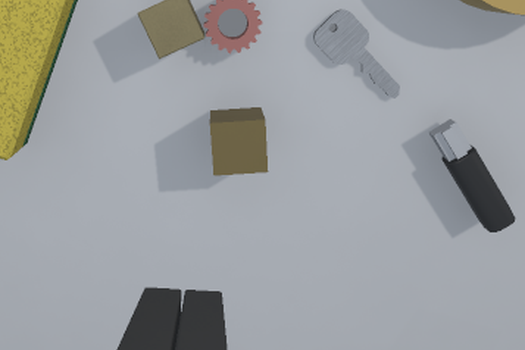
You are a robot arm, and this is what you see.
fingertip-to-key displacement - 7cm to the right, 6cm up, 12cm forward
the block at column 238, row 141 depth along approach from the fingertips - 10cm
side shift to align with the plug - 12cm to the right
